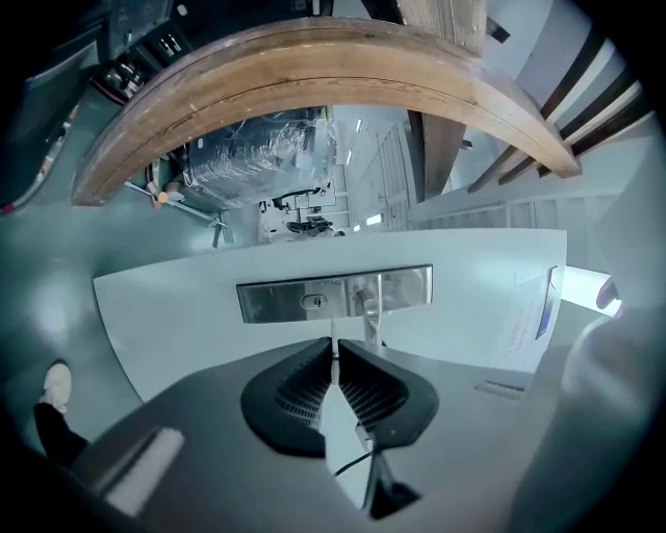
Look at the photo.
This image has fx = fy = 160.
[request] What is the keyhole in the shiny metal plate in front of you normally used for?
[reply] It takes a key so that a lock can be locked or unlocked.
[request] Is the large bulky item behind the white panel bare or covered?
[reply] Covered in clear plastic
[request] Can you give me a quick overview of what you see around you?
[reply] Your black gripper fingers point at a white panel with a shiny metal plate and a handle on it. A curved wooden piece arches across the top of the view, with a cluttered indoor space behind. Someone's foot in a light shoe is on the floor at the left.
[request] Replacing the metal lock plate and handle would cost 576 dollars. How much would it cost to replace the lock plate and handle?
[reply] 576 dollars
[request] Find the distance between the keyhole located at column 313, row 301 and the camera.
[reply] roughly 23.3 cm
